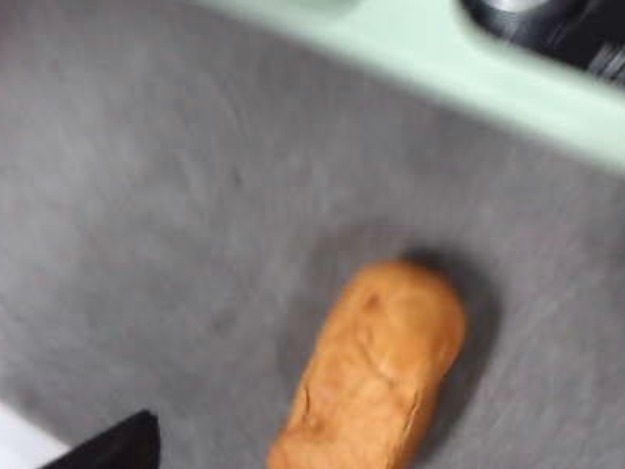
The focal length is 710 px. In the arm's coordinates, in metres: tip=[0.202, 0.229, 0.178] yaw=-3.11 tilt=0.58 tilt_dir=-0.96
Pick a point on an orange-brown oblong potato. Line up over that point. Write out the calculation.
Orange-brown oblong potato: at (391, 338)
Spot straight below the gripper: (540, 382)
Error right in the image ≈ -0.044 m
Error up in the image ≈ 0.015 m
Image right, in the arm's axes = (cos(yaw), sin(yaw)) = (cos(-3.11), sin(-3.11)) = (-1.000, -0.032)
Image up, in the arm's axes = (-sin(yaw), cos(yaw)) = (0.032, -1.000)
Move = error right · image right + error up · image up = -0.044 · (-1.000, -0.032) + 0.015 · (0.032, -1.000) = (0.044, -0.014) m
Target = tip + move = (0.202, 0.229) + (0.044, -0.014) = (0.246, 0.215) m
Length of the move = √(0.044² + (-0.014)²) = 0.046 m
Lined up to begin with (within 0.02 m)? 0.046 ≥ 0.02, so no
